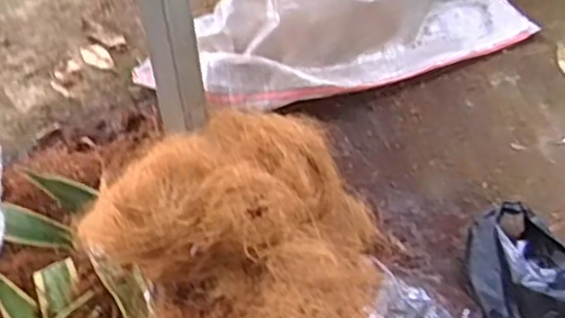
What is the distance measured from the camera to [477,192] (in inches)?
44.46

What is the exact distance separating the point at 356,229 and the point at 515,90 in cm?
48.5

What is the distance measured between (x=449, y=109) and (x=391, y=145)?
15.2cm

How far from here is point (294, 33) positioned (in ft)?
4.07

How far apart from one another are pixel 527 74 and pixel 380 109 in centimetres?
29.8

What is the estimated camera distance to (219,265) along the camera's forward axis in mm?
836

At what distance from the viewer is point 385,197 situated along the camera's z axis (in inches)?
44.09

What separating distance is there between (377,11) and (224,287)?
2.290 feet

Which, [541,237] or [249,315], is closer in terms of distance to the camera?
[249,315]

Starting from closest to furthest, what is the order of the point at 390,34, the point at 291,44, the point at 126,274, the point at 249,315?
1. the point at 249,315
2. the point at 126,274
3. the point at 291,44
4. the point at 390,34

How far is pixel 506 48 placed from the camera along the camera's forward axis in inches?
53.21

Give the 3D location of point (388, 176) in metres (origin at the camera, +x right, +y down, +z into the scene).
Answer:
(0.171, 0.029, 1.147)

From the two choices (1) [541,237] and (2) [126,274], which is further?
(1) [541,237]

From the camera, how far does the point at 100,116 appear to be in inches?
48.57

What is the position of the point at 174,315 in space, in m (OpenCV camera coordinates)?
(-0.130, 0.189, 0.858)

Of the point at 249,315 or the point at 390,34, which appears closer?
the point at 249,315

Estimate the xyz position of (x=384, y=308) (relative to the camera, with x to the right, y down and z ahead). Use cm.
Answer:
(14.0, 20.5, 96.7)

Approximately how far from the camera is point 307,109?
125.3 centimetres

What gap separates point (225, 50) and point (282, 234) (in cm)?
50.5

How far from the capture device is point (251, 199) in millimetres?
812

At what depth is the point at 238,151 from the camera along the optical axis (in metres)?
0.92

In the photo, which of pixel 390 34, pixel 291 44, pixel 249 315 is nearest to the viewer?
pixel 249 315

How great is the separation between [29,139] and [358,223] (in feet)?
1.84
